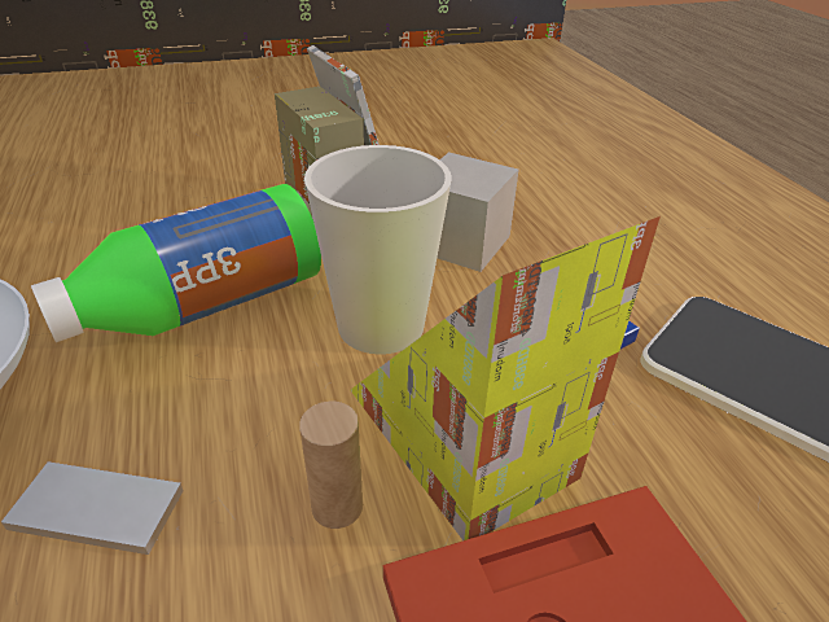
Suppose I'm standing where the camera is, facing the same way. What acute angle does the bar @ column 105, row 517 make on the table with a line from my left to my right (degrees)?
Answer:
About 10°.
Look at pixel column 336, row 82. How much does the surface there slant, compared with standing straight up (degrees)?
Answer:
About 16°.
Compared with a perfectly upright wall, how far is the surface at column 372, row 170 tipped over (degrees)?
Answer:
About 7°.
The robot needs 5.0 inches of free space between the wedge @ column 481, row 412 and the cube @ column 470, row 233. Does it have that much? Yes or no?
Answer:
No.
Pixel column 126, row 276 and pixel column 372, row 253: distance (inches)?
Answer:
About 4.8 inches.
